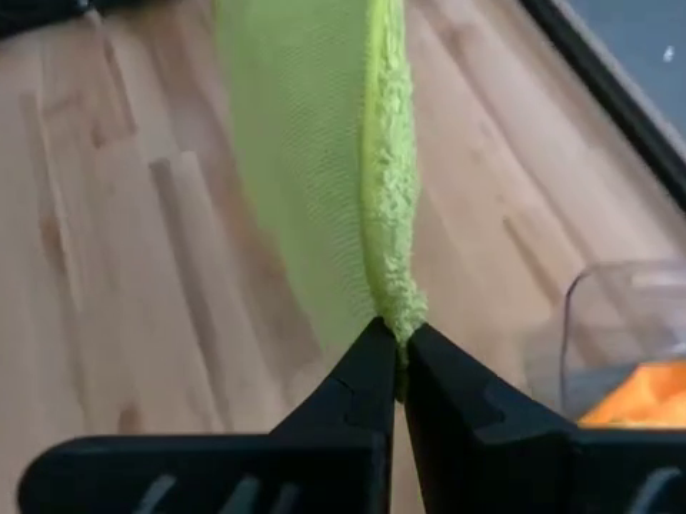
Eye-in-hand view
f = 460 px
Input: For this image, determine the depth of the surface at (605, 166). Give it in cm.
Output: 40.1 cm
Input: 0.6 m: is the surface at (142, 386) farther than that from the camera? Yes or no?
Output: No
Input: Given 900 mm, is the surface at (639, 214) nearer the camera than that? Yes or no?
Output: Yes
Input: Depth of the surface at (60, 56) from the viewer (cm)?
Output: 48.8 cm
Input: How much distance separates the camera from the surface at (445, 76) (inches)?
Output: 17.7 in
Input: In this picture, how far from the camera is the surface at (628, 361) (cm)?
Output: 33.8 cm
